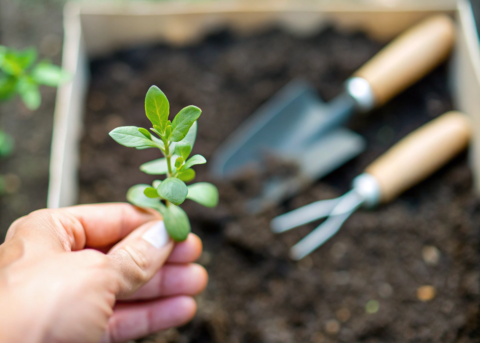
Q: What's the distance to the garden trowel located at [322, 120] from the camera position? Answer in a sentence.
A: It's roughly 45.9 centimetres from the lens.
Q: What distance is the green seedling located at [170, 163] from the camera at? Tell me briefly.
A: 29.2 centimetres or so.
Q: Need depth of point [86, 41] from the camera. Tell me briefly.
A: Somewhere near 46.7 centimetres.
Q: Estimate how far from the lens point [191, 42] is. Tell me briefly.
A: 48.7 centimetres or so.
Q: Camera distance of point [400, 214]? Tell me briefly.
A: Depth: 41.8 centimetres.
Q: From where this photo was taken, how far away is point [174, 12]? Tell me briefly.
A: Approximately 46.4 centimetres.
